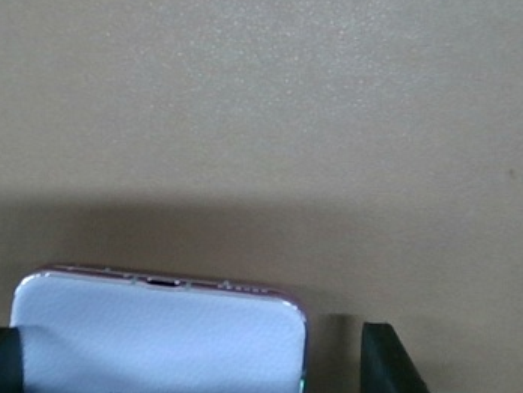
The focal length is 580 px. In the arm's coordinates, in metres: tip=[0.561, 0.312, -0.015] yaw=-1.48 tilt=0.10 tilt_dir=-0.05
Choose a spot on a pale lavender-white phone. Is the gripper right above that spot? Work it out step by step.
Pale lavender-white phone: at (157, 372)
Going straight down, the gripper lands at: (190, 337)
Error right in the image ≈ -0.007 m
Error up in the image ≈ 0.000 m
Image right, in the arm's axes = (cos(yaw), sin(yaw)) = (cos(-1.48), sin(-1.48)) = (0.091, -0.996)
Image up, in the arm's axes = (-sin(yaw), cos(yaw)) = (0.996, 0.091)
Move = error right · image right + error up · image up = -0.007 · (0.091, -0.996) + 0.000 · (0.996, 0.091) = (-0.001, 0.007) m
Goal = tip + move = (0.561, 0.312) + (-0.001, 0.007) = (0.560, 0.319) m
Length of the move = √((-0.001)² + 0.007²) = 0.007 m
Lined up (within 0.02 m)? 0.007 < 0.02, so yes
